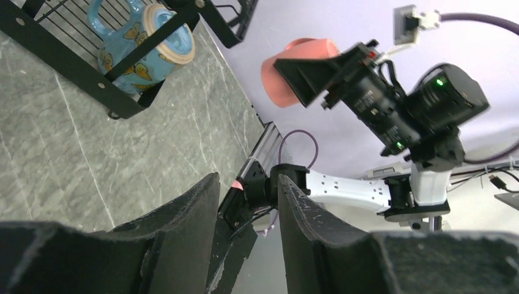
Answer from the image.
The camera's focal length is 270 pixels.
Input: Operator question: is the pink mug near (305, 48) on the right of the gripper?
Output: yes
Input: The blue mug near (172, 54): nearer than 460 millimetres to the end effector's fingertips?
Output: yes
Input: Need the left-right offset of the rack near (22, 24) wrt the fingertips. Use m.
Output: left: 0.252
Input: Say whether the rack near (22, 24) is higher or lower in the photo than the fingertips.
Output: higher
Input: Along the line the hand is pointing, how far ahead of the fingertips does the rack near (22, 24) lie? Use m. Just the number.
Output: 0.200
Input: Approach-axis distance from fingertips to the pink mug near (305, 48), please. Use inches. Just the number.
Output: 10.0
